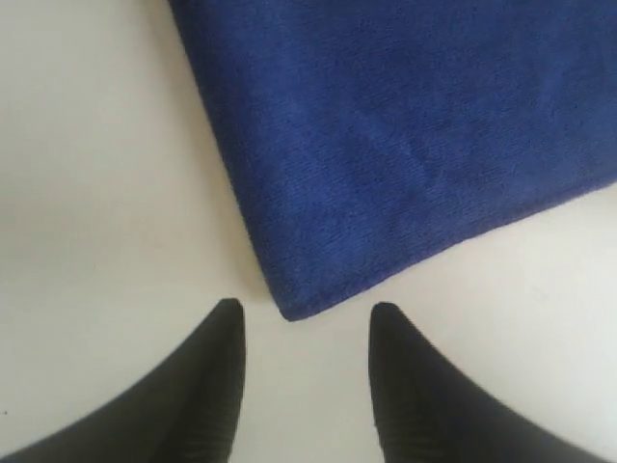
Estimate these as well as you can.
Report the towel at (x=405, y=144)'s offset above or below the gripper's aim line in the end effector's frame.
3.6 centimetres up
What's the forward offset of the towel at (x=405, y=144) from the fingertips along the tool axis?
6.2 centimetres
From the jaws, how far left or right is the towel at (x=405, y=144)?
3.5 centimetres to the right
